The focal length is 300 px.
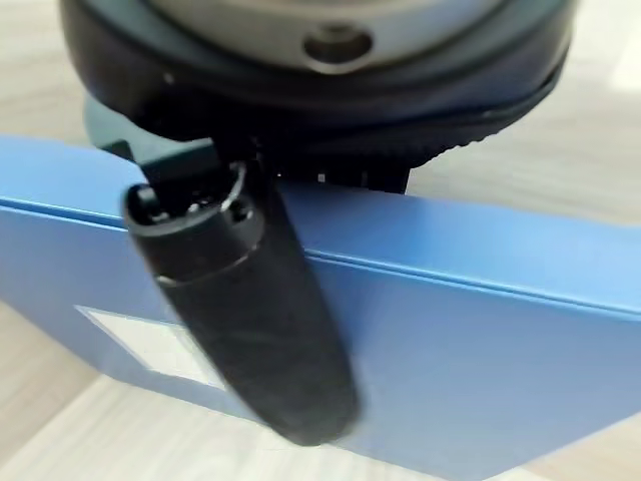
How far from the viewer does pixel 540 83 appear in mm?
56

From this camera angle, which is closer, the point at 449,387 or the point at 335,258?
the point at 335,258

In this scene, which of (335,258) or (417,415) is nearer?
(335,258)

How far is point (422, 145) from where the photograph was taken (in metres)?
0.066

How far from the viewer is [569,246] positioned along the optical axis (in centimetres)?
7.0

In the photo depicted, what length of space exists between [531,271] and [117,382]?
0.331 m

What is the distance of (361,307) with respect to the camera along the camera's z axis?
0.079 metres

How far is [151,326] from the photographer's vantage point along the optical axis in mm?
137

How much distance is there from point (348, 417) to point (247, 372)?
0.048 meters

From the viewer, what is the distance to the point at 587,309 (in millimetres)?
61

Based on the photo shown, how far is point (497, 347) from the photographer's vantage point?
78 millimetres

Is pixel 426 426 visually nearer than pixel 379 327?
No

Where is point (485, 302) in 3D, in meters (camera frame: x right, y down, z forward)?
(0.037, 0.011, 0.066)

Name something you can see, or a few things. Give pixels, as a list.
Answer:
- folder (451,351)
- wooden shelf (561,170)

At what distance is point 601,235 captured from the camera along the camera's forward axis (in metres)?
0.072

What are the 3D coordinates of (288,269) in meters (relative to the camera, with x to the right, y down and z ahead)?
(-0.006, 0.004, 0.065)

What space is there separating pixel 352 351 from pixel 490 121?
0.073 m

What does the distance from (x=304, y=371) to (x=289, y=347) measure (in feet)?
0.038
